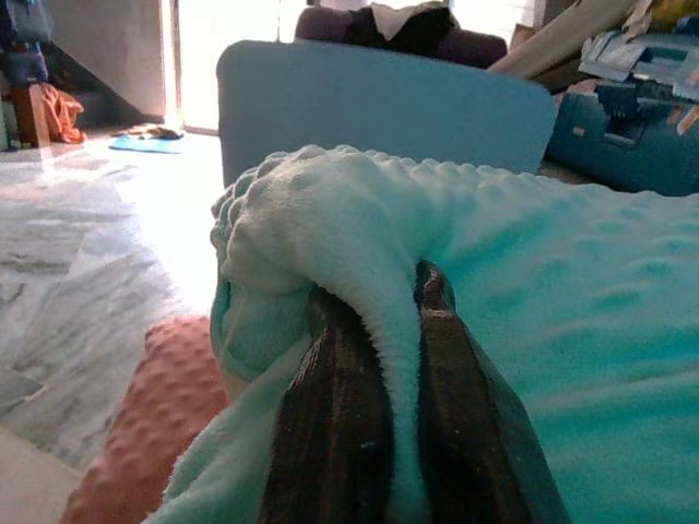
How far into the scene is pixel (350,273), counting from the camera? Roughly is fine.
7 cm
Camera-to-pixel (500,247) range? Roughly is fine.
12 cm
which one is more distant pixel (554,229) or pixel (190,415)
Pixel (190,415)
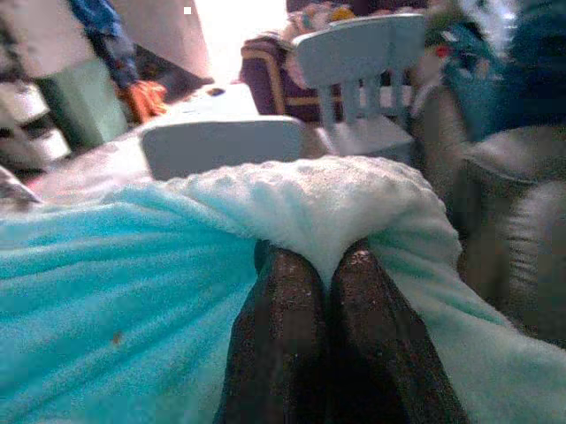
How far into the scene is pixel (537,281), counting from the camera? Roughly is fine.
42 cm
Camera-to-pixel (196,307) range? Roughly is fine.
10 cm
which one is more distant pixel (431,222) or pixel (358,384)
Pixel (431,222)
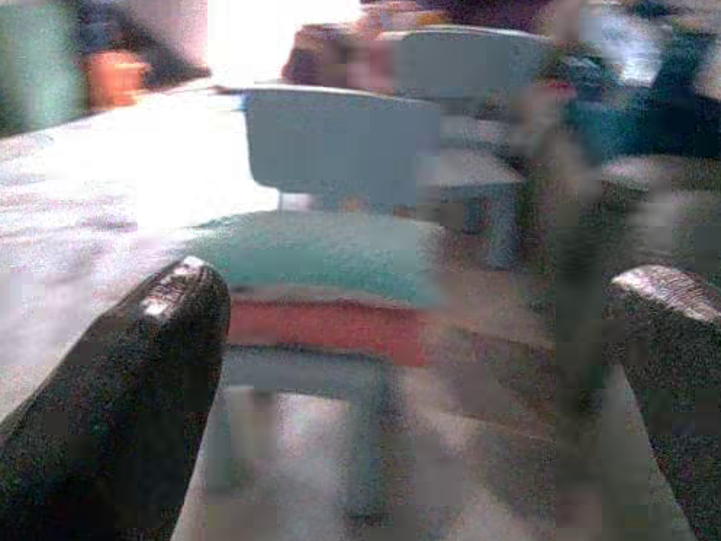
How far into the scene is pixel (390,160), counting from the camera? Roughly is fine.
104 cm
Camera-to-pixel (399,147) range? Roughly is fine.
103 cm
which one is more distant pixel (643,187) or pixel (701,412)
Pixel (643,187)
